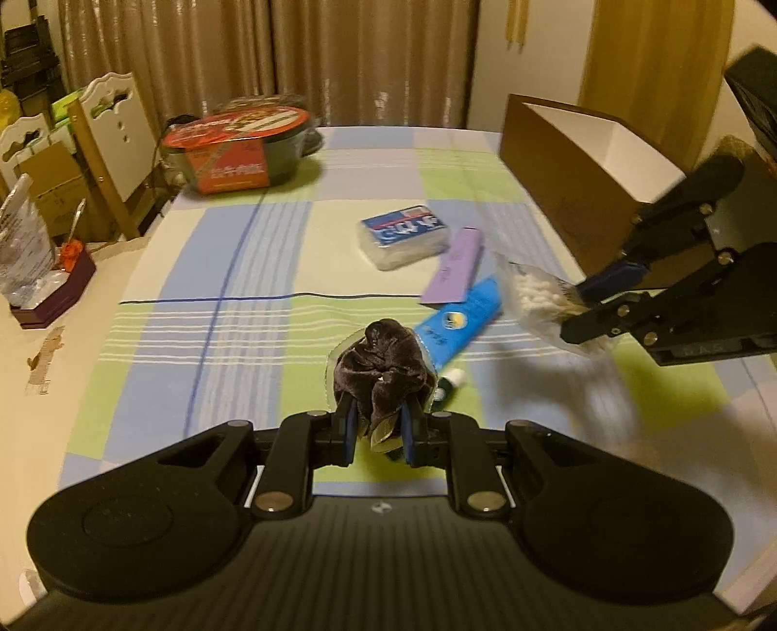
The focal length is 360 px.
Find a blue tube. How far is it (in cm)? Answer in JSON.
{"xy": [461, 322], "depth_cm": 29.6}
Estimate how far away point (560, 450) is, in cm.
7.6
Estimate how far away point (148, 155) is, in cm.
96.5
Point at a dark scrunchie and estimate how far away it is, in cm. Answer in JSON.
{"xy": [383, 371], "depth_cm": 14.8}
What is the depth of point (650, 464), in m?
0.210
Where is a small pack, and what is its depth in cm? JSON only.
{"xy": [406, 235], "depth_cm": 35.0}
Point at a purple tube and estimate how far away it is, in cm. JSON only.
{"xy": [454, 274], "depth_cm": 32.9}
